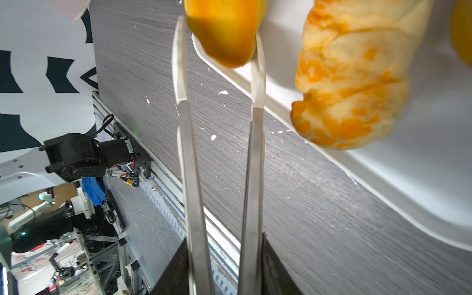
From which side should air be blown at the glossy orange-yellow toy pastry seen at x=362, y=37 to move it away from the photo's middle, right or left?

Left.

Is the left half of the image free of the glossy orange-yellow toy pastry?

Yes.

